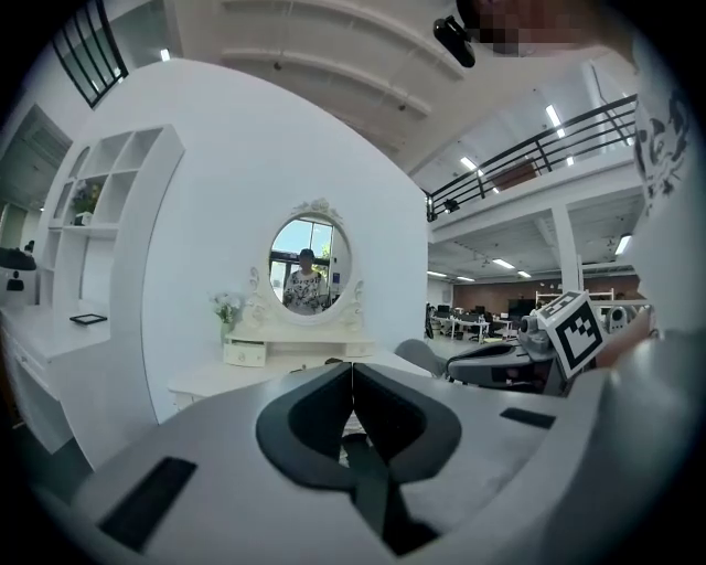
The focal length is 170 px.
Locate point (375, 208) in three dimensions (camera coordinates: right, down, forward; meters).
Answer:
(0.165, -0.515, 1.087)

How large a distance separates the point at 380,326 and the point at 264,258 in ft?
2.579

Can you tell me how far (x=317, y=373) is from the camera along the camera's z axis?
0.090m

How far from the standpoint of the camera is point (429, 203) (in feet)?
12.786

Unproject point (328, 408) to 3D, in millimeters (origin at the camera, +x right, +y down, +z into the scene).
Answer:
(-13, 69, 77)

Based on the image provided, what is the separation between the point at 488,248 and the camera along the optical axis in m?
3.650

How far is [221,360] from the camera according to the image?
0.544 meters

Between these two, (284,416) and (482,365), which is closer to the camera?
(284,416)

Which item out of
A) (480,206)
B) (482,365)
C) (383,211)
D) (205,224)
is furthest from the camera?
(480,206)

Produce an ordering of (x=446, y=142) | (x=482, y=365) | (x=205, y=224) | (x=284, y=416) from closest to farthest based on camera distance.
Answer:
1. (x=284, y=416)
2. (x=482, y=365)
3. (x=205, y=224)
4. (x=446, y=142)

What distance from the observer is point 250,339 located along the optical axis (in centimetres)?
62.9

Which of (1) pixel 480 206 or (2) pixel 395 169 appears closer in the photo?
(2) pixel 395 169

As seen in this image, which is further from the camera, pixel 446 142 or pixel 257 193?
pixel 446 142

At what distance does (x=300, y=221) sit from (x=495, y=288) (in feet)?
23.884

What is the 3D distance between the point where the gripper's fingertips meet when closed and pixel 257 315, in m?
0.798

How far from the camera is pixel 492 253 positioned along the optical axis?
3.872 metres

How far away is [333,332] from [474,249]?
4.766 metres

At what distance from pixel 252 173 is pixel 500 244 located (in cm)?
485.8

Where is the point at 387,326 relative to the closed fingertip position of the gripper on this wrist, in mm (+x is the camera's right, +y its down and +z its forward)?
(231, 236, 965)

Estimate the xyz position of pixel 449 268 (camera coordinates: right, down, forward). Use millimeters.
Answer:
(3313, -472, 5177)

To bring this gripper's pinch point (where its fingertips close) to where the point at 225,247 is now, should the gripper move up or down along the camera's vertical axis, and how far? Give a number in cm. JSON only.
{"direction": "up", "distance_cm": 23.5}

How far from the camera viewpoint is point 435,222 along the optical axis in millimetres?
3491

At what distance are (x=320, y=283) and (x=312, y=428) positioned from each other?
88.1cm

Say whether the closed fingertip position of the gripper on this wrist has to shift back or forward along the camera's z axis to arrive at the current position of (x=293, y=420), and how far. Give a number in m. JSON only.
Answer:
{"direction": "back", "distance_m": 0.055}

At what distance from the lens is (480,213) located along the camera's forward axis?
95.37 inches

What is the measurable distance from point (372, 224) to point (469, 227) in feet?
8.935

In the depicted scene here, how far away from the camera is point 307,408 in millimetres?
64
